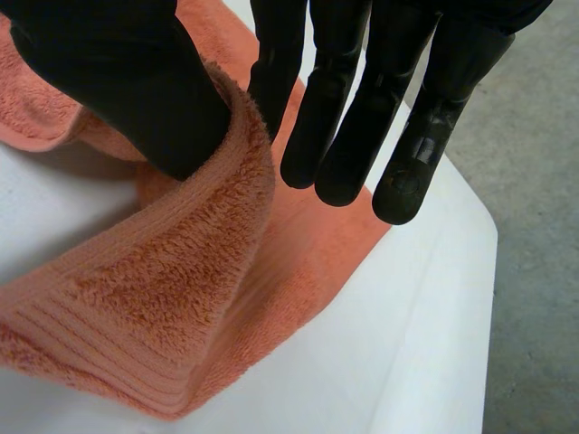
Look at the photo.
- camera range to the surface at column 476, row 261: 20.5 in.
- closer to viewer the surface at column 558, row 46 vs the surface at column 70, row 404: The surface at column 70, row 404.
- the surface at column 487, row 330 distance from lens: 17.8 in.
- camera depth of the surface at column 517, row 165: 24.2 in.
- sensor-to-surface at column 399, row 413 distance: 11.1 in.
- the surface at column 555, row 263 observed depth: 25.7 in.
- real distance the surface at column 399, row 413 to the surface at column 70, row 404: 9.3 in.
